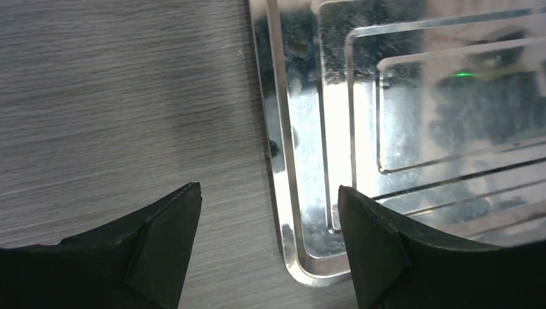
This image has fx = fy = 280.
Is the silver tray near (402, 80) at a distance of less than 20cm from the tips of the gripper fingers?
Yep.
